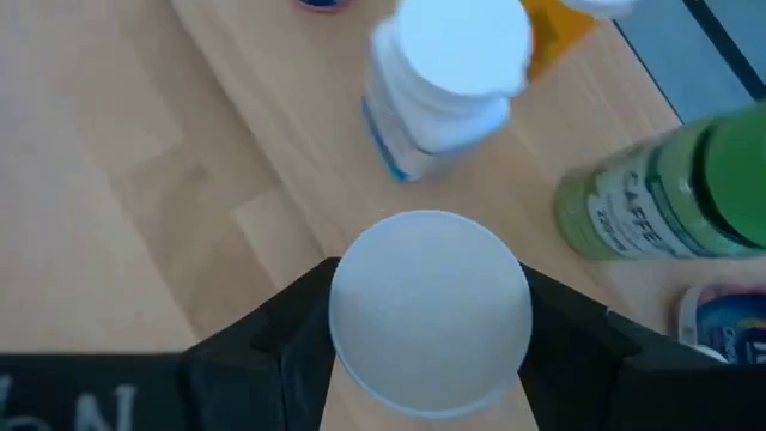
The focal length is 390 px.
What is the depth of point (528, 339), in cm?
8.2
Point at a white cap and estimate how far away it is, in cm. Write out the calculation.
Pixel: (430, 310)
Opposite edges: (329, 314), (532, 314)
Span in pixels = 532 − 329 = 203 px
Real span ≈ 4.4 cm
Distance = focal length × real span ÷ span in pixels = 390 × 4.4 ÷ 203 = 8.5 cm
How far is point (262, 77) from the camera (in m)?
0.18
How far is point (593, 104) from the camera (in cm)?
20.4
